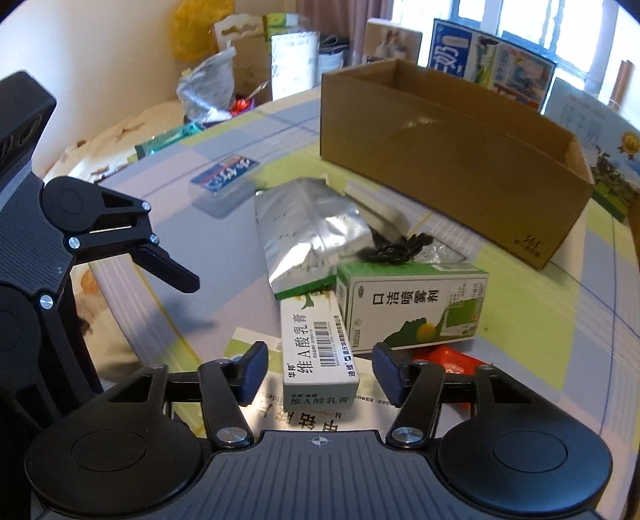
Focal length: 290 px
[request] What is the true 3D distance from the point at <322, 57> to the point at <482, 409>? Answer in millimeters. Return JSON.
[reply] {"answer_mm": 1673}
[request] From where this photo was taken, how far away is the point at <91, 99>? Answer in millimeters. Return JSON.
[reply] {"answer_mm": 1035}
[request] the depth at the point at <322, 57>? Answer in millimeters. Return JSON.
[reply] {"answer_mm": 1253}
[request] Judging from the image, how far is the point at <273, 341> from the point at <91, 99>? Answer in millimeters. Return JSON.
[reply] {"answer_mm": 1754}
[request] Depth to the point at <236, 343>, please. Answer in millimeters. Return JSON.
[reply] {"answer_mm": 198}
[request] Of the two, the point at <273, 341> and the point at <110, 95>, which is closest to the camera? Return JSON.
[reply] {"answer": "point at <273, 341>"}
